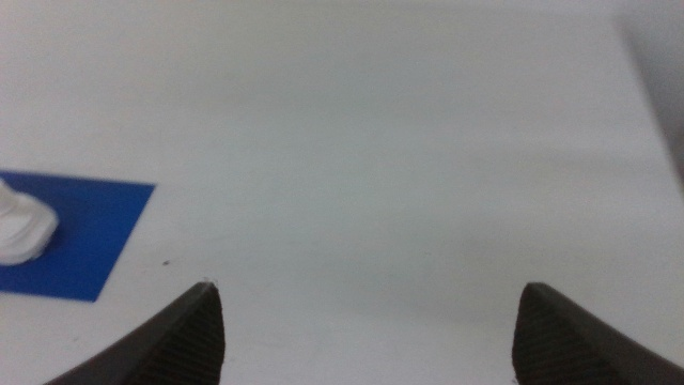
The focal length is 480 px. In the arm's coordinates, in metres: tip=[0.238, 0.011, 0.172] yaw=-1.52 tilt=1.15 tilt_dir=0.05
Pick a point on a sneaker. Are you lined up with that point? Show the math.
Sneaker: at (21, 227)
Where the gripper would land, going straight down: below the image
Error right in the image ~ -0.219 m
Error up in the image ~ 0.150 m
Image right, in the arm's axes = (cos(yaw), sin(yaw)) = (cos(-1.52), sin(-1.52)) = (0.051, -0.999)
Image up, in the arm's axes = (-sin(yaw), cos(yaw)) = (0.999, 0.051)
Move = error right * image right + error up * image up = -0.219 * (0.051, -0.999) + 0.150 * (0.999, 0.051) = (0.139, 0.226) m
New position = tip + move = (0.238, 0.011) + (0.139, 0.226) = (0.377, 0.237) m
Length of the move = sqrt(0.139**2 + 0.226**2) = 0.265 m
Lined up (within 0.02 m)? 0.265 >= 0.02, so no
